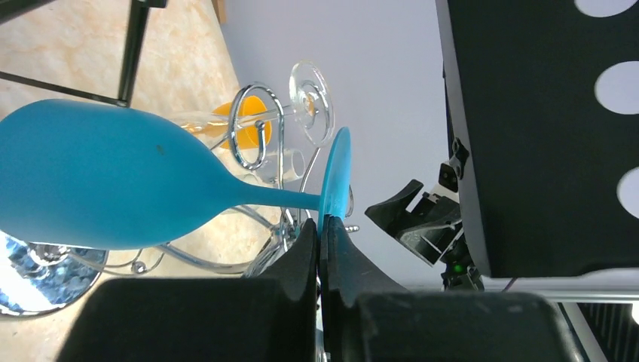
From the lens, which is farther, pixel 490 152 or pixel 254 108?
pixel 254 108

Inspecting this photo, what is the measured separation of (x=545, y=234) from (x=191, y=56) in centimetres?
66.8

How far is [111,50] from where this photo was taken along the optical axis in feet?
1.552

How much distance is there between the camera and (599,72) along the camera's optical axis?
0.444 ft

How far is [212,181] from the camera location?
145mm

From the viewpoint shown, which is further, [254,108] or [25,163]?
[254,108]

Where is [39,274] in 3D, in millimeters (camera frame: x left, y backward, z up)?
(306, -346, -101)

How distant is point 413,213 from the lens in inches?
20.80

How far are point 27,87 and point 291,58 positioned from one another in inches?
21.17

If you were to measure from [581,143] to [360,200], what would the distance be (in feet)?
2.595

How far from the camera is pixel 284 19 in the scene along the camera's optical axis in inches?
30.06

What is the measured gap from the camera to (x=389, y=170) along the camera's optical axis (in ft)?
2.816

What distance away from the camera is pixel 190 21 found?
64.5 cm

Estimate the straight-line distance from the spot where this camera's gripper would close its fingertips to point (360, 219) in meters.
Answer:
0.811

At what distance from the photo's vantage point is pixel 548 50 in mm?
144

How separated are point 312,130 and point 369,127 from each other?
57.8cm

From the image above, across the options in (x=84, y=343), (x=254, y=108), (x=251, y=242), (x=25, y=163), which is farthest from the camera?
(x=251, y=242)

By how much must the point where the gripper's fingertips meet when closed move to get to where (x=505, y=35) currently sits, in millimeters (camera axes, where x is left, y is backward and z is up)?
(-85, -3, 88)

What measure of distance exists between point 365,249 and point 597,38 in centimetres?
89.8

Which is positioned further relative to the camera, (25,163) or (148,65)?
(148,65)

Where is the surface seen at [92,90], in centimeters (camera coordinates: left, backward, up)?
(31.9, -44.1, 12.3)

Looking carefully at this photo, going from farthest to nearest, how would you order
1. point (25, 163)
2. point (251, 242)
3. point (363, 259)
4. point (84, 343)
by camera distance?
1. point (251, 242)
2. point (25, 163)
3. point (363, 259)
4. point (84, 343)

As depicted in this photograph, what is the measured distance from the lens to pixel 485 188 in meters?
0.148

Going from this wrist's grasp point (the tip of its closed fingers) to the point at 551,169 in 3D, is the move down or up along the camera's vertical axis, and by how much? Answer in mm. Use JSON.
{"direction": "up", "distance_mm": 24}

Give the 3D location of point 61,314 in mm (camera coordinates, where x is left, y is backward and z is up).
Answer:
(308, -377, -156)

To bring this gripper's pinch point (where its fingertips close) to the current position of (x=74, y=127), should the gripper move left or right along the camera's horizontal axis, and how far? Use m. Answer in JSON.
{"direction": "left", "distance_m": 0.104}

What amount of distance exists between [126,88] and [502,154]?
32.9 centimetres
